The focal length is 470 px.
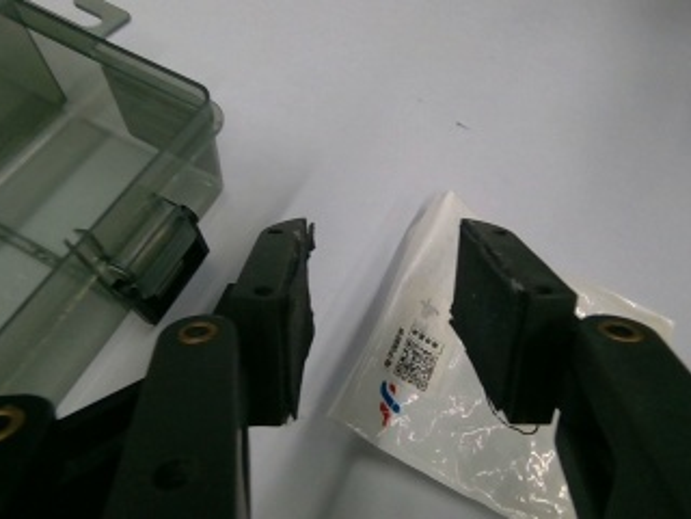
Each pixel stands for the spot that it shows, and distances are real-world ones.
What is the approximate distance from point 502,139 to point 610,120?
5.2 cm

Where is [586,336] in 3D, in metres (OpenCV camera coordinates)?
(0.036, 0.012, 0.070)

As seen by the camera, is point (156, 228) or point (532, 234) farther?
point (532, 234)

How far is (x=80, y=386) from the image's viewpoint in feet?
0.41

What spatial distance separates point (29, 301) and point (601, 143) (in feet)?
0.64

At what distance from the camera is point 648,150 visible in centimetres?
18.6

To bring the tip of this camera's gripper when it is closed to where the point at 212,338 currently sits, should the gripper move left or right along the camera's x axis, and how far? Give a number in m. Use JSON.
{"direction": "left", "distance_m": 0.030}

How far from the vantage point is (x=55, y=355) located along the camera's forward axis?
0.11 metres

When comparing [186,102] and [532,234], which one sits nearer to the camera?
[186,102]

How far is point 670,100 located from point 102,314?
0.766ft

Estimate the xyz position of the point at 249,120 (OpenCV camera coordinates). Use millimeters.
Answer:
(-34, -50, 168)

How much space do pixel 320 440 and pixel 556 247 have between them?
0.333 ft

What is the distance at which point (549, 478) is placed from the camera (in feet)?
0.41

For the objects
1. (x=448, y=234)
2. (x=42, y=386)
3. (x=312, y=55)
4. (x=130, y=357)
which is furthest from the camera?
(x=312, y=55)

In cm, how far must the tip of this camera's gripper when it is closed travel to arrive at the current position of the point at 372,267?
3.8

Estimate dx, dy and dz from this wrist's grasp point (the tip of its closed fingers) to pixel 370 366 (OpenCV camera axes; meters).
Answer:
(-0.005, 0.027, 0.017)

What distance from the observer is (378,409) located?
4.98 inches

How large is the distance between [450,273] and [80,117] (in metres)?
0.14

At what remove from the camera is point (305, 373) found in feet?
0.44

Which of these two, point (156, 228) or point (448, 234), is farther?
point (448, 234)

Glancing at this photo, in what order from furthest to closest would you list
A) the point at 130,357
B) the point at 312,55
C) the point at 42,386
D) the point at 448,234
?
the point at 312,55
the point at 448,234
the point at 130,357
the point at 42,386

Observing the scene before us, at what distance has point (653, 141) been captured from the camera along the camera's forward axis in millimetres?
188

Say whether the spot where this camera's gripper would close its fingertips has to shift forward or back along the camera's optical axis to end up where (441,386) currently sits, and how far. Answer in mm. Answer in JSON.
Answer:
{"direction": "forward", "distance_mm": 23}

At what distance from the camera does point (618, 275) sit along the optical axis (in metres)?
0.16

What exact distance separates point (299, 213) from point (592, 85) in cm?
14.2

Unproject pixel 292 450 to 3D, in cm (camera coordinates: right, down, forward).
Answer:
(-1.4, 5.0, 12.4)

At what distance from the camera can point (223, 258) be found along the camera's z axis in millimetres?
144
